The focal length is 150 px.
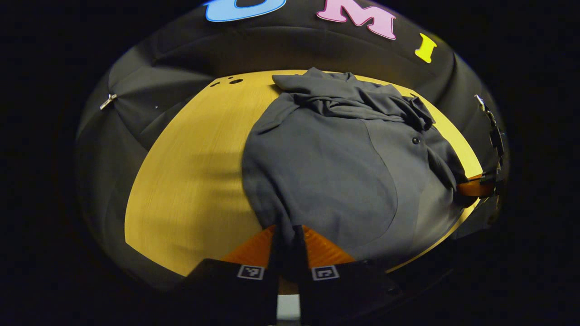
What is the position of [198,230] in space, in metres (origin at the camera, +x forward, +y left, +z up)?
(0.139, 0.112, -0.089)

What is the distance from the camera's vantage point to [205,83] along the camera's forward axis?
1.605 feet

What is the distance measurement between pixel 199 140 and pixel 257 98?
19.0cm

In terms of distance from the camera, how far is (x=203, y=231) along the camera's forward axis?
13.8cm

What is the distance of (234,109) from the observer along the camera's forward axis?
29.9 cm

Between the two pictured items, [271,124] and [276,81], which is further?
[276,81]

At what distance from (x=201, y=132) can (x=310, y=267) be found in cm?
30.7

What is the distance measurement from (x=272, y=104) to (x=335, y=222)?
0.270 m

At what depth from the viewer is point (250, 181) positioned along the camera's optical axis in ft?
0.581

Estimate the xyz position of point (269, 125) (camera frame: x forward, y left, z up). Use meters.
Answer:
(0.238, 0.034, 0.080)

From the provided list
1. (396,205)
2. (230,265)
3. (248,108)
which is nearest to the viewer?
(230,265)

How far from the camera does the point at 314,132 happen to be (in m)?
0.227

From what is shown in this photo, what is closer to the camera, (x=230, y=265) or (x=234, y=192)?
(x=230, y=265)

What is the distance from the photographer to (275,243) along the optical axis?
9.9 centimetres

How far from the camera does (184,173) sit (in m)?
0.192

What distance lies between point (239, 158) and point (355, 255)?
0.685 ft

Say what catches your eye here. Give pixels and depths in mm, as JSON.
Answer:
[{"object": "worktop", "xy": [190, 181], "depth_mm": 183}, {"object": "garment", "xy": [326, 172], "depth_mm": 183}]

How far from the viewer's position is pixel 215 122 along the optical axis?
27.3 centimetres
